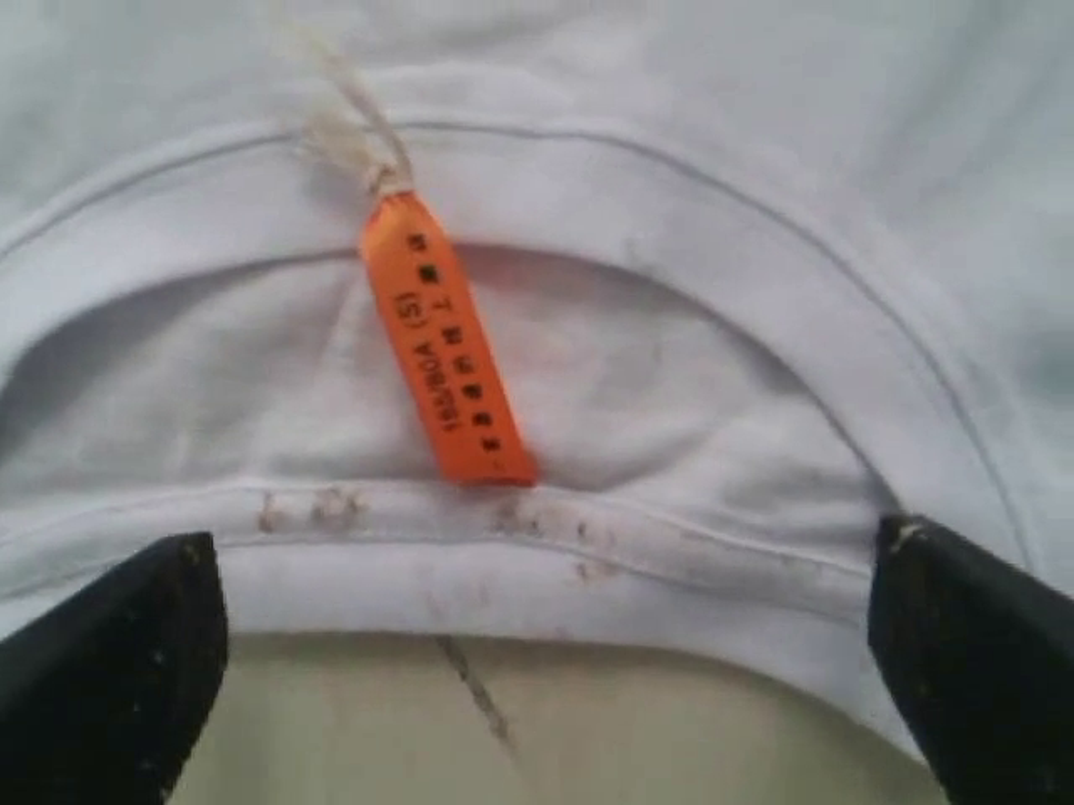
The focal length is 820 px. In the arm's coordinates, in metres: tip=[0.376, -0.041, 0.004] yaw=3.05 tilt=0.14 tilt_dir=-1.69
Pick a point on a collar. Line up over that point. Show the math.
Collar: pixel (554, 555)
Where the gripper would land: (542, 509)
Offset right in the picture: about 0.003 m
Offset up in the picture: about -0.009 m
Picture right, in the arm's axes = (cos(yaw), sin(yaw)) = (cos(3.05), sin(3.05)) = (-0.996, 0.091)
Picture up, in the arm's axes = (-sin(yaw), cos(yaw)) = (-0.091, -0.996)
Move = offset right * picture right + offset up * picture up = 0.003 * (-0.996, 0.091) + (-0.009) * (-0.091, -0.996) = (-0.002, 0.009) m
New position = tip + move = (0.376, -0.041) + (-0.002, 0.009) = (0.374, -0.032) m
Length of the move = sqrt((-0.002)^2 + 0.009^2) = 0.009 m
Lined up before moving (within 0.02 m)? 0.009 < 0.02, so yes
